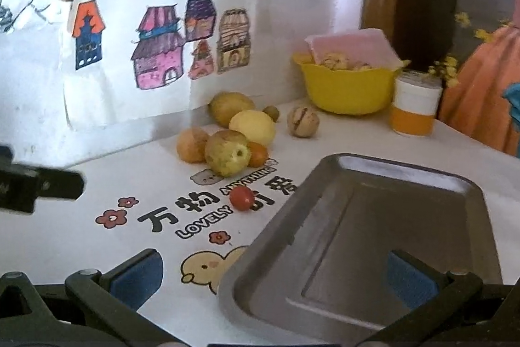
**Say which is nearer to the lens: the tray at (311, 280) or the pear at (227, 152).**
The tray

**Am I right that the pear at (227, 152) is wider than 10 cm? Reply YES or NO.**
NO

